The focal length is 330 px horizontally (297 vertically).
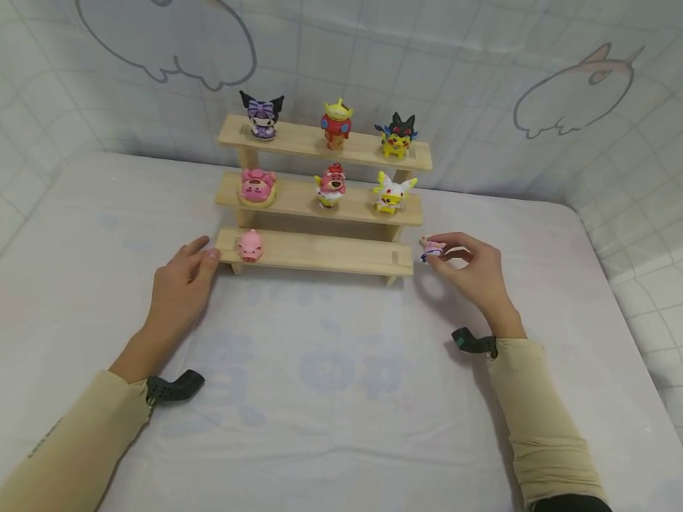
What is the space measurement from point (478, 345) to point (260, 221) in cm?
41.0

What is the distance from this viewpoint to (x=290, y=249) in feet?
1.66

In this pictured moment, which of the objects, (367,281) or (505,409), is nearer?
(505,409)

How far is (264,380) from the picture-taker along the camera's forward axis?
0.45 m

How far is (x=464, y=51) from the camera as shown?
432mm

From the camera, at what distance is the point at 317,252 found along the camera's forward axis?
1.673 feet

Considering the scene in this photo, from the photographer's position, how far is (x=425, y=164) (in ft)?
1.55

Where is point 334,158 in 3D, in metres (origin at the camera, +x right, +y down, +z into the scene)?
(-0.009, -0.153, 0.468)

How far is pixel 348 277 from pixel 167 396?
29.3cm

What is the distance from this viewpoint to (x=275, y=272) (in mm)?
535

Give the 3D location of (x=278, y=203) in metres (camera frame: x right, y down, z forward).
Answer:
(-0.090, -0.083, 0.485)

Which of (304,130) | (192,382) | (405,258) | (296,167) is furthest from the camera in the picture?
(296,167)

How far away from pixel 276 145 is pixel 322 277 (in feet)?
0.75

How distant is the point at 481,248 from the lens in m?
0.46

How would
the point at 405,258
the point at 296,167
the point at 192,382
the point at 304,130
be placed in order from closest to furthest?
the point at 192,382 < the point at 304,130 < the point at 405,258 < the point at 296,167

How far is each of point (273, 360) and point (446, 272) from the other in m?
0.28

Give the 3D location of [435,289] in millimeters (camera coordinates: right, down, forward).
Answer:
(160, 64, 553)

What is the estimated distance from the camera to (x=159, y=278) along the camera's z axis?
1.487 feet

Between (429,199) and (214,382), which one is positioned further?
(429,199)

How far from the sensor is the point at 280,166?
64.1 cm

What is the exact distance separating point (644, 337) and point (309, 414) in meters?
0.58

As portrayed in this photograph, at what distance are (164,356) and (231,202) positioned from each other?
9.18 inches

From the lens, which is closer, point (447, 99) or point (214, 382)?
point (214, 382)
